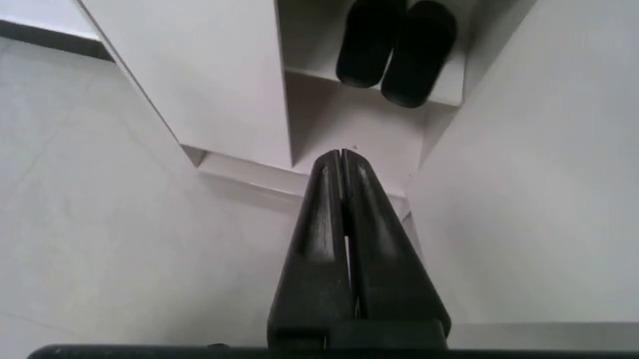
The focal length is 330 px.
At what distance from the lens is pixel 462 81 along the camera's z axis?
556mm

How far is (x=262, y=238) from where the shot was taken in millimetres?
829

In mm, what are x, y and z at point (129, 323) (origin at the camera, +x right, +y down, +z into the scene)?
(-451, 355, 783)

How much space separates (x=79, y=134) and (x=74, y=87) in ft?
0.569

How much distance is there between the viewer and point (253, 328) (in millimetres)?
776

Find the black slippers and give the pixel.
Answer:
[397, 45]

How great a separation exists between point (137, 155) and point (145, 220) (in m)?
0.202

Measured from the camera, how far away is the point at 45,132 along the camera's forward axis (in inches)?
38.29

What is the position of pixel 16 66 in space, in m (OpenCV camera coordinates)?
(-0.963, -0.358, 1.046)

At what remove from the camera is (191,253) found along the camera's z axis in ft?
2.751

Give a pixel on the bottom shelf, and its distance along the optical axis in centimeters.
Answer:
(344,125), 77.6 centimeters

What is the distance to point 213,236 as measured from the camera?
0.845 metres

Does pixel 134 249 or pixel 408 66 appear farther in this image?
pixel 134 249

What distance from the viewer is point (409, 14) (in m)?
0.542

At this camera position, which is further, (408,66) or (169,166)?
(169,166)

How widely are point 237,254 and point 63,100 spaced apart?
75.5 centimetres

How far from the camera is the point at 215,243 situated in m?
0.840

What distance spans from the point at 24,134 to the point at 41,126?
51 millimetres
